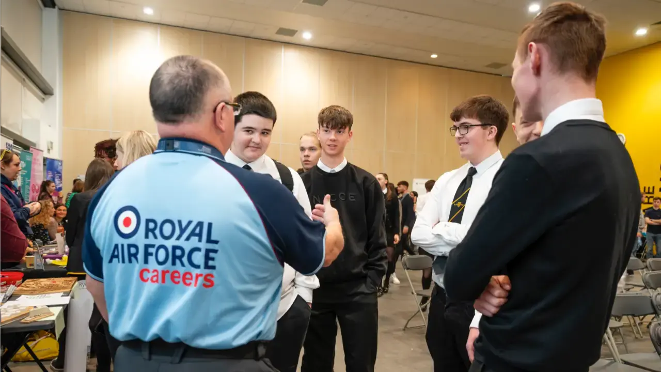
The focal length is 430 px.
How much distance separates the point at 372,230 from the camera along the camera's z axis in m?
2.59

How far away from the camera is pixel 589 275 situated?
96 centimetres

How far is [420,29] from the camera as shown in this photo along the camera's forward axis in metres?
10.3

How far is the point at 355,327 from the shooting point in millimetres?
2441

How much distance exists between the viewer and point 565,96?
104 cm

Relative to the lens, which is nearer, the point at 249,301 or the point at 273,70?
the point at 249,301

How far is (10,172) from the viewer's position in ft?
13.3

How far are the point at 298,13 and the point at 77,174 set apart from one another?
6028mm

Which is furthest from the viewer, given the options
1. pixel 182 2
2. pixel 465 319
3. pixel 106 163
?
pixel 182 2

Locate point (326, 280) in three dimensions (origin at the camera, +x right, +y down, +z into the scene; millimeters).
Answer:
(-25, 537, 2439)

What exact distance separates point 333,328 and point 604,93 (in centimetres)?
1354

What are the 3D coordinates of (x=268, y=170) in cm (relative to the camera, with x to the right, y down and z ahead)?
(-31, -8, 214)

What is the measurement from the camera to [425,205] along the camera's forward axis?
2438 millimetres

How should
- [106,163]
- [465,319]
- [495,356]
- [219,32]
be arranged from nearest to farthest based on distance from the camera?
[495,356]
[465,319]
[106,163]
[219,32]

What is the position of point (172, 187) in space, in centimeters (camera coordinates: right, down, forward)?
(-40, 0, 110)

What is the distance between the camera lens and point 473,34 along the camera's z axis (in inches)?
420

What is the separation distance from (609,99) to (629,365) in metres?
12.2

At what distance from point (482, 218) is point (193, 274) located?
0.73 metres

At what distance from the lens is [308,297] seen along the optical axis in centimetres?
214

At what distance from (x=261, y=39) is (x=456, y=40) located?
5.06 meters

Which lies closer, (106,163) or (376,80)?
(106,163)

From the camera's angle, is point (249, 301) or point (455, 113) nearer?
point (249, 301)

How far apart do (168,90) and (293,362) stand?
4.99ft
